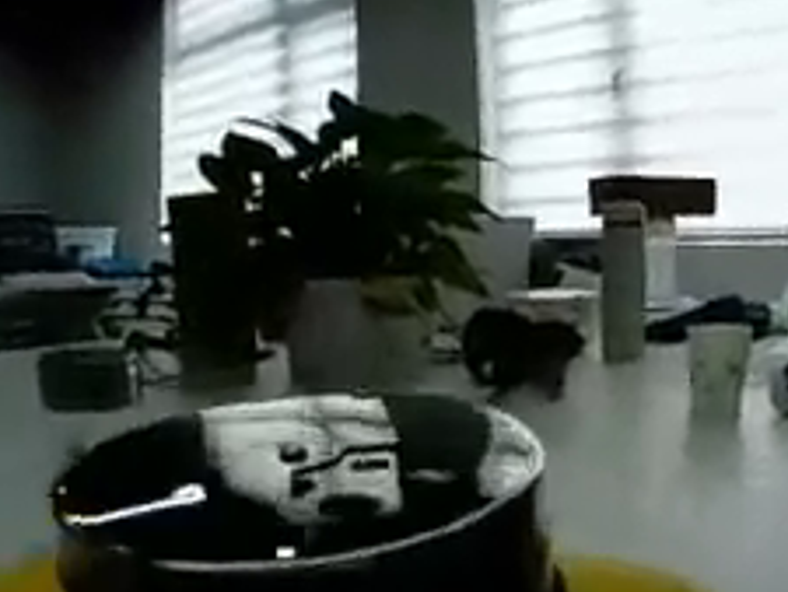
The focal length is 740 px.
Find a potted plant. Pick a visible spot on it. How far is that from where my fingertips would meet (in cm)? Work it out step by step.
Where the fingertips would meet: at (314, 524), depth ≈ 12.4 cm
Potted plant: at (355, 208), depth ≈ 91.1 cm
Forward = object depth − fingertip depth = 91.1 − 12.4 = 78.7 cm
Right of the fingertips ≈ 3.5 cm
Down from the fingertips ≈ -9.0 cm
Straight-line distance = √(forward² + right² + down²) = √(78.7² + 3.5² + (-9.0)²) = 79.3 cm
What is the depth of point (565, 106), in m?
2.436
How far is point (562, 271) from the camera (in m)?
1.622
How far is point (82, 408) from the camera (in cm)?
34.3
